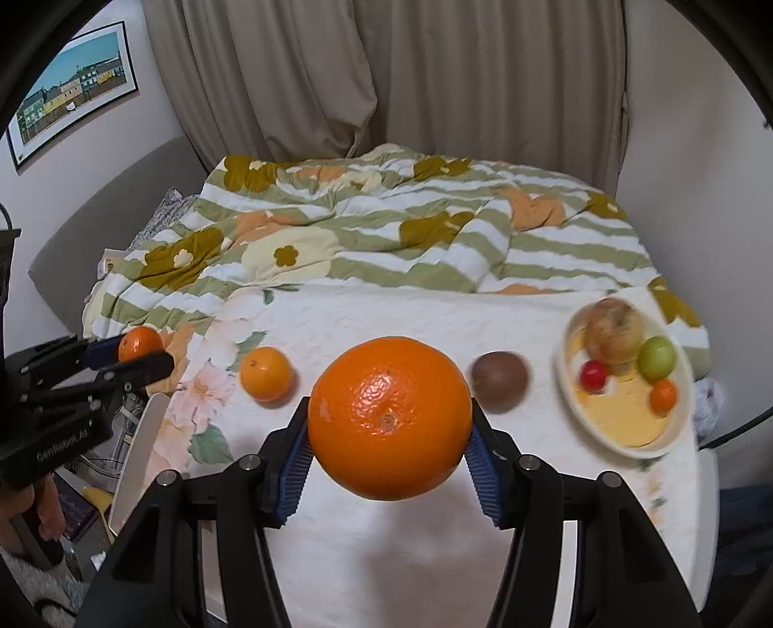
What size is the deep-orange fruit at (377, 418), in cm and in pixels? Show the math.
True span ≈ 5.2 cm
Edge pixels: (307, 418), (471, 418)
Apparent span = 471 - 307 = 164 px
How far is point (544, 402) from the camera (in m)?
0.265
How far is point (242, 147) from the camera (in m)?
1.179
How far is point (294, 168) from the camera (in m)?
1.002
